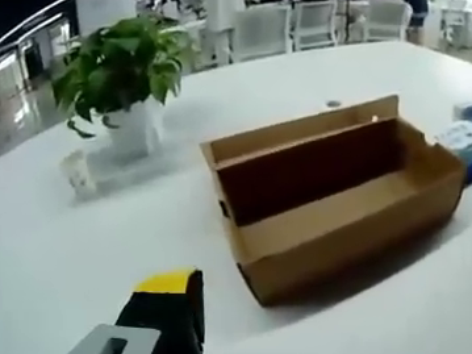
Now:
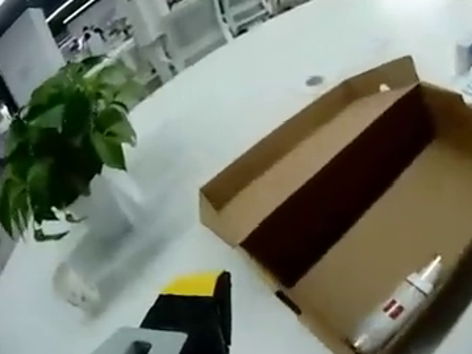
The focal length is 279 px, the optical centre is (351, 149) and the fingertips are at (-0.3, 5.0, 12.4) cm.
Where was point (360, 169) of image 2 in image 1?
[325, 163]
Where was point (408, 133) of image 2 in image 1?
[376, 154]
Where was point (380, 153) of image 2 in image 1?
[346, 158]
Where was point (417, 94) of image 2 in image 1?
[391, 125]
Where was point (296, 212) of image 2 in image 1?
[263, 171]
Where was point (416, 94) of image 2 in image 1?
[390, 125]
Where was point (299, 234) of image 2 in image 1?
[259, 190]
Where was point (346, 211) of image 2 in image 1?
[303, 191]
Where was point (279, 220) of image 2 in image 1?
[246, 172]
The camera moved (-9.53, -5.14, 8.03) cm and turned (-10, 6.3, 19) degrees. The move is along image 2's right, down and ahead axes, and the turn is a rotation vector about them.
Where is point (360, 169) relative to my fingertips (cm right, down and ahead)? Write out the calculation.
In image 1: (325, 163)
Lens distortion: small
With the camera's turn undone = (325, 163) rotated by (10, -6.3, -19) degrees = (292, 128)
Shift in x = 292 − 360 = -68 px
Pixels from centre = 292 − 351 = -59 px
Depth = (focal length × move right − pixels from centre × move ahead) / shift = (279 × (-9.53) − (-59) × 8.03) / (-68) = (-2658.87 − (-473.77)) / (-68) = -2185.1 / (-68) = 32.1 cm
Right of the camera = (x − centre x) × depth / focal length = (360 − 351) × 32.1 / 279 = 1.0 cm
Down from the camera = (y − centre y) × depth / focal length = (169 − 149) × 32.1 / 279 = 2.3 cm
From the fingertips = (right, down, depth) − fingertips = (1.0, 2.3, 32.1) − (-0.3, 5.0, 12.4) = (1.3, -2.7, 19.7) cm
Would the fingertips close on that exact spot? no
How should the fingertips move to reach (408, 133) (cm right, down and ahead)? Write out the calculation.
In image 1: (376, 154)
Lens distortion: small
With the camera's turn undone = (376, 154) rotated by (10, -6.3, -19) degrees = (338, 102)
Shift in x = 338 − 408 = -70 px
Pixels from centre = 338 − 351 = -13 px
Depth = (focal length × move right − pixels from centre × move ahead) / shift = (279 × (-9.53) − (-13) × 8.03) / (-70) = (-2658.87 − (-104.39)) / (-70) = -2554.48 / (-70) = 36.5 cm
Right of the camera ≈ 7.6 cm
Down from the camera ≈ -2.2 cm
From the fingertips = (right, down, depth) − fingertips = (7.6, -2.2, 36.5) − (-0.3, 5.0, 12.4) = (7.9, -7.2, 24.1) cm
Would the fingertips close on that exact spot? no
